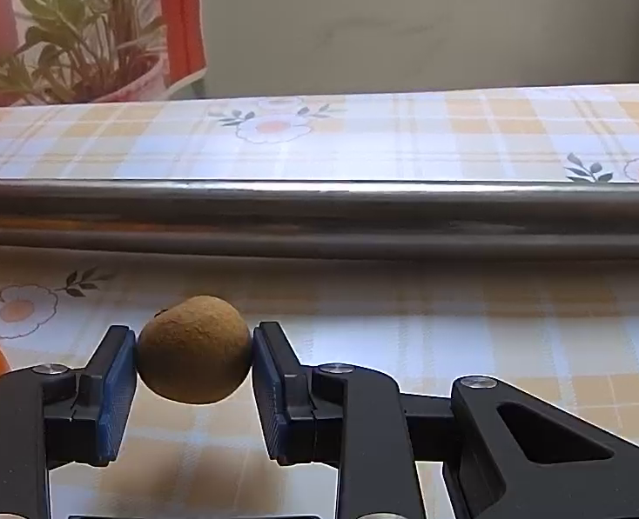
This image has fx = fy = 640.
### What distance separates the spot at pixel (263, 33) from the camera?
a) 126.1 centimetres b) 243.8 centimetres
a

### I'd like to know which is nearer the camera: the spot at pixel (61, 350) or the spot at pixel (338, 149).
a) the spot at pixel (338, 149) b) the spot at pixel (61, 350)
b

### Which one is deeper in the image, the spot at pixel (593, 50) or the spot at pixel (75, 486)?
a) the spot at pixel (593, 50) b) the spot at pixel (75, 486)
a

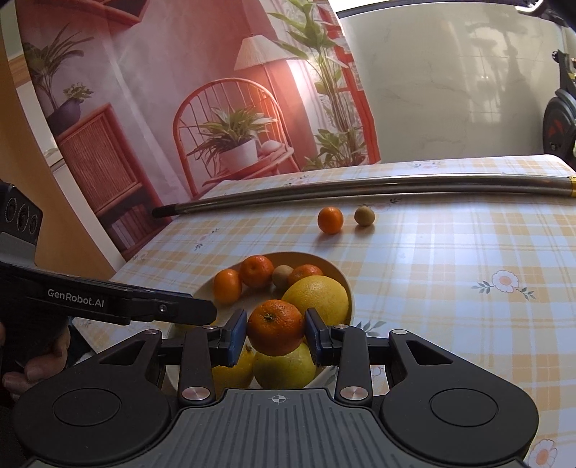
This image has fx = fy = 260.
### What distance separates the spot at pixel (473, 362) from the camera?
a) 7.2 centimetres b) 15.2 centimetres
b

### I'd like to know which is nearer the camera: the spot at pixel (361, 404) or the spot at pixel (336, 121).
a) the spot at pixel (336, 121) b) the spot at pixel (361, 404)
b

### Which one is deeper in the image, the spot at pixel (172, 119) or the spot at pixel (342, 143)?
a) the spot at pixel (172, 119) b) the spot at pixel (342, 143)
b

